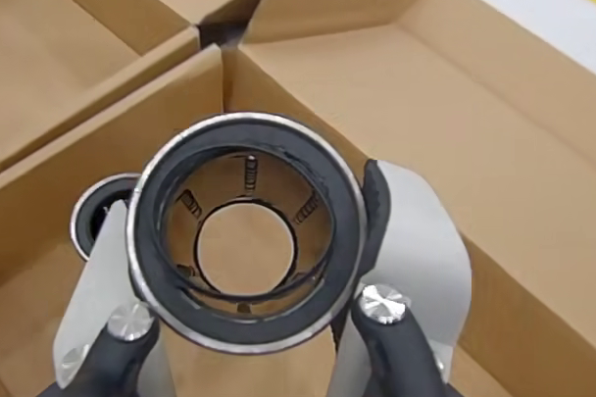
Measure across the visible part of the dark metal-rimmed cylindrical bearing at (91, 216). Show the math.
True span ≈ 4.2 cm
Endpoints: (73, 242), (122, 174)
Span in pixels = sqrt((122 - 73)^2 + (242 - 174)^2) = 84 px
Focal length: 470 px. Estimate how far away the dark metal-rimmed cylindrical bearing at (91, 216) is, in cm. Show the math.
Distance = focal length * true span / span in pixels = 470 * 4.2 / 84 = 23.5 cm
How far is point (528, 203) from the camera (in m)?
0.275
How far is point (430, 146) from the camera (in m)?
0.280
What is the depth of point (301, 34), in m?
0.324
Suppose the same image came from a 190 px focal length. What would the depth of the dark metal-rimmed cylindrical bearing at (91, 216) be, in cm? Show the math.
Distance = focal length * true span / span in pixels = 190 * 4.2 / 84 = 9.5 cm
